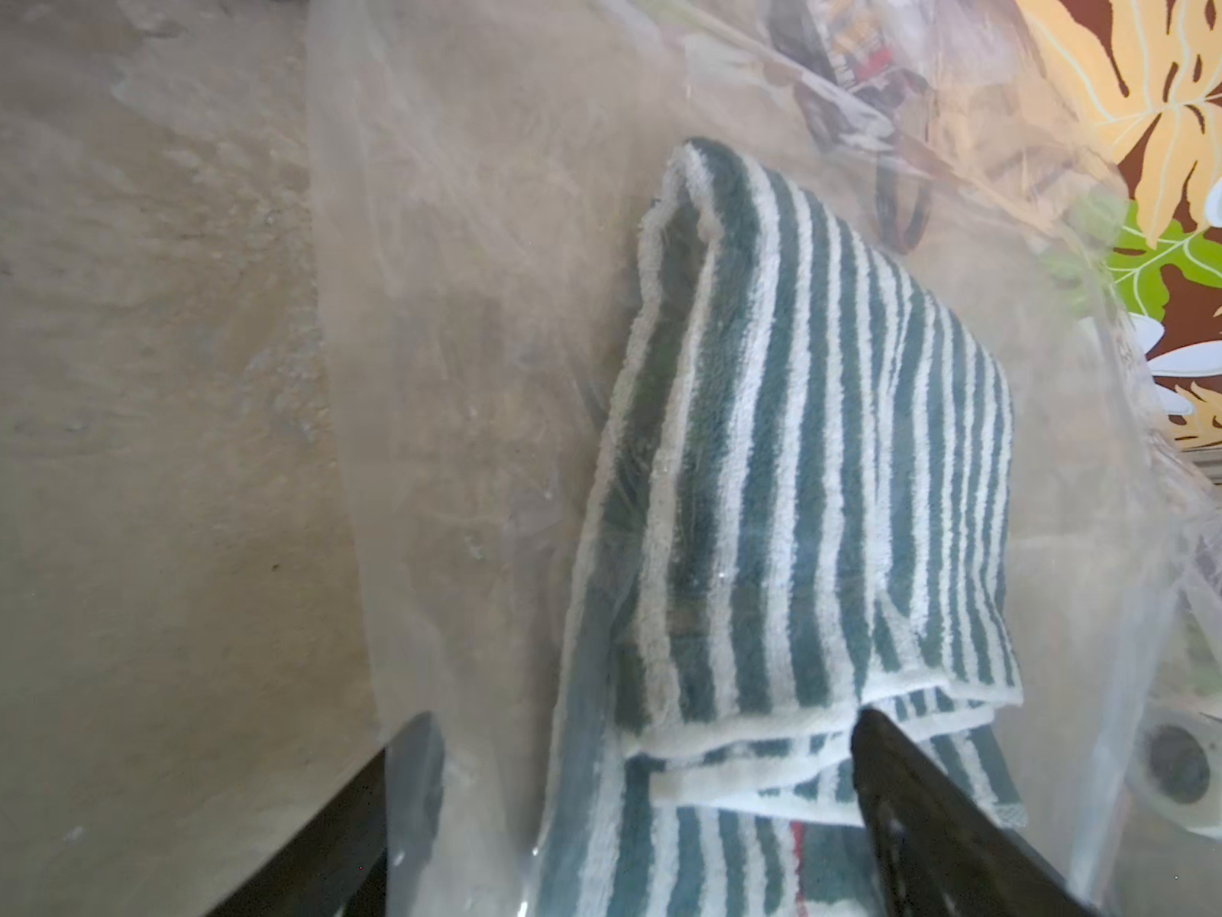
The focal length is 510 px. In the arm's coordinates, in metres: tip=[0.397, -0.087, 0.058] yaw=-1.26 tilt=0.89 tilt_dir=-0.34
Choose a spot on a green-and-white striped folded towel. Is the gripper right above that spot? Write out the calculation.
Green-and-white striped folded towel: pixel (801, 477)
Spot straight below the gripper: (554, 694)
Error right in the image ≈ 0.049 m
Error up in the image ≈ 0.051 m
Image right, in the arm's axes = (cos(yaw), sin(yaw)) = (cos(-1.26), sin(-1.26)) = (0.306, -0.952)
Image up, in the arm's axes = (-sin(yaw), cos(yaw)) = (0.952, 0.306)
Move = error right · image right + error up · image up = 0.049 · (0.306, -0.952) + 0.051 · (0.952, 0.306) = (0.064, -0.031) m
New position = tip + move = (0.397, -0.087) + (0.064, -0.031) = (0.461, -0.118) m
Length of the move = √(0.064² + (-0.031)²) = 0.071 m
Lined up (within 0.02 m)? 0.071 ≥ 0.02, so no
